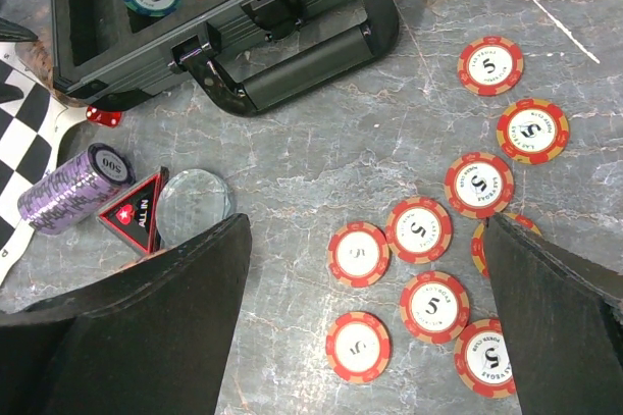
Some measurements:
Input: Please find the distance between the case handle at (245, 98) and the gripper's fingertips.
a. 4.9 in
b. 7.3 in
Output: b
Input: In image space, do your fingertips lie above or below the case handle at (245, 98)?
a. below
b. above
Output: a
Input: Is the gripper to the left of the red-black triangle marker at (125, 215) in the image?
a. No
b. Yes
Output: a
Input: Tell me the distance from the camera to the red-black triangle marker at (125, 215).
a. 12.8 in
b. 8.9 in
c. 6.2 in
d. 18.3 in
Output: a
